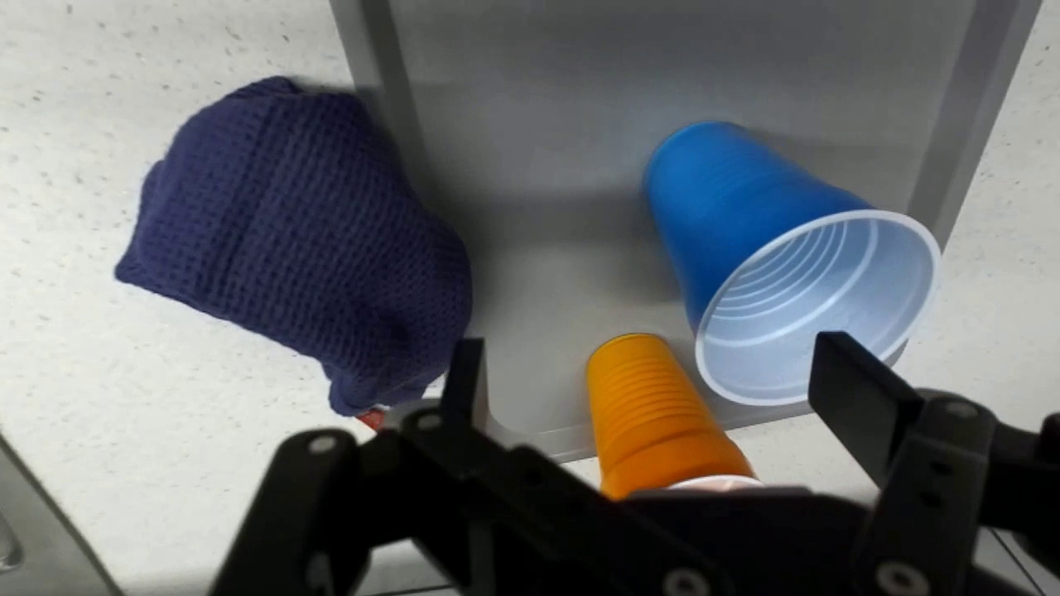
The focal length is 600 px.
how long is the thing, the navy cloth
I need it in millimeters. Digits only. 148
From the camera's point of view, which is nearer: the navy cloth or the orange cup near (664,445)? navy cloth
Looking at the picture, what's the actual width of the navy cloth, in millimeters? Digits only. 88
